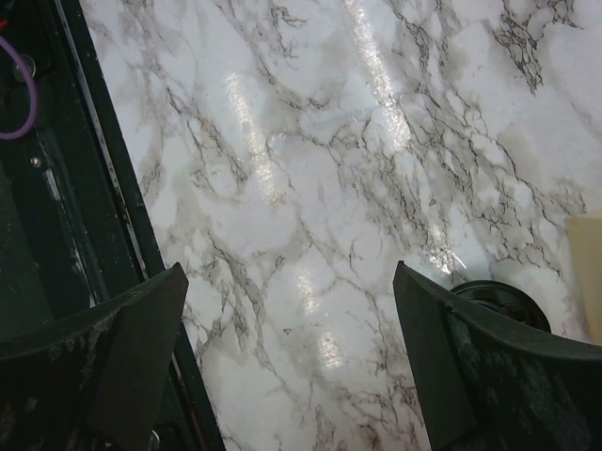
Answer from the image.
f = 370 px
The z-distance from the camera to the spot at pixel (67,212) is 41.1 cm.
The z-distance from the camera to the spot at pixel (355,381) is 35.4 cm.
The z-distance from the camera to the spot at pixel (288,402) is 37.2 cm.
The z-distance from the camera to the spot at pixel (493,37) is 30.3 cm.
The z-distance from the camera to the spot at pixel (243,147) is 36.0 cm.
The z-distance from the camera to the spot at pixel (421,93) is 31.9 cm.
